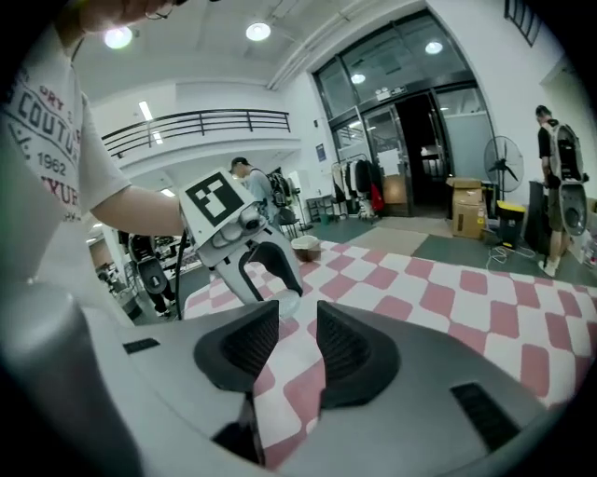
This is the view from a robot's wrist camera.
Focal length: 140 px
1. I want to know how far the surface at column 424, row 217 is from the camera. Roughly is fine.
2.4 m
2. How far is the surface at column 390, row 186 from me, looking through this camera? Roughly is fine.
2.8 m
3. Please determine how far apart the surface at column 390, row 186 and the surface at column 312, row 279 are. Roughly is fine.
3.3 m
4. Distance of the surface at column 314, row 234 relative to the surface at column 272, row 254? Roughly is fine.
3.0 m
